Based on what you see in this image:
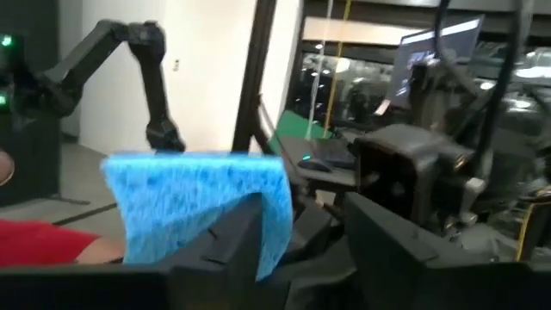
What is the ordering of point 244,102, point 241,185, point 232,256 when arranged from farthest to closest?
point 244,102 > point 241,185 > point 232,256

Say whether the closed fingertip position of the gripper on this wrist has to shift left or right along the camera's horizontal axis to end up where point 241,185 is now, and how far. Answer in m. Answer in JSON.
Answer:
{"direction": "left", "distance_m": 0.024}

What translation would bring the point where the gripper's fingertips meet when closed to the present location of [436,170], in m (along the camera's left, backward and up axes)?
(-0.071, -0.037, 0.010)

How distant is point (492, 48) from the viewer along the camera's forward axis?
276.0 cm

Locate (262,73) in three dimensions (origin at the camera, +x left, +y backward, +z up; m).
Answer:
(0.043, -0.647, 0.188)

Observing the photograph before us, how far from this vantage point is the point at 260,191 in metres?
0.100

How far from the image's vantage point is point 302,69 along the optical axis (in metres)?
3.304

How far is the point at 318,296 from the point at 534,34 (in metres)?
3.482

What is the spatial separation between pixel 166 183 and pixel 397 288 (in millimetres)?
74

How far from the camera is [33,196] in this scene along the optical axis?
6.678 ft

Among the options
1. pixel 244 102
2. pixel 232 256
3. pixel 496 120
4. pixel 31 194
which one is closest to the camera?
pixel 232 256

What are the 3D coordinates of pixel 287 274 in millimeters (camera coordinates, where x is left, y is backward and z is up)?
(-4, -135, -58)

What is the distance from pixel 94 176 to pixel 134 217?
3.150 m

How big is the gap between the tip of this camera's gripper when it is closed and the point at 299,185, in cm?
11.6

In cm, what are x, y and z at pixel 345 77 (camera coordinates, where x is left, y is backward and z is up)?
(-74.6, -321.0, 89.5)

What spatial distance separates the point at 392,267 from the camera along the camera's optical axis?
0.070 meters

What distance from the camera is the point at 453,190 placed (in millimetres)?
146

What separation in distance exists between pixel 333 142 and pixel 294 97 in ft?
7.032

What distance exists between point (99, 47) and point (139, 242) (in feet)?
2.189

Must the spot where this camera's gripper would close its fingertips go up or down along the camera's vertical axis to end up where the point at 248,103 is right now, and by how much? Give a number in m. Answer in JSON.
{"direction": "up", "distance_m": 0.138}

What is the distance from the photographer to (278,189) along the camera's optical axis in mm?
103

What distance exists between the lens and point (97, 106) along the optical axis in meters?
3.132

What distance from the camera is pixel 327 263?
0.143 metres

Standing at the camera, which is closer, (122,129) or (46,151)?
(46,151)

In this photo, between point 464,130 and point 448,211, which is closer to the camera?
point 448,211

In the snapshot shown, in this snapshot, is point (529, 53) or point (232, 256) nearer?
point (232, 256)

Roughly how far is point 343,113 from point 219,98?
144.9 centimetres
